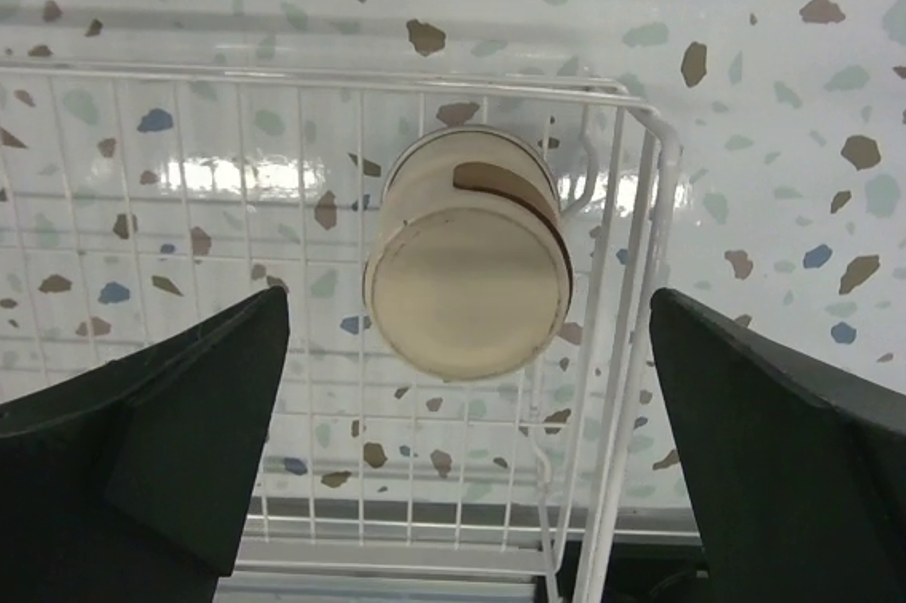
Q: Estimate the beige cup's real width, not how big it looks in the image. Round it.
A: Approximately 6 cm.
Q: What distance is the beige cup from the camera at? Round it.
A: Approximately 19 cm.
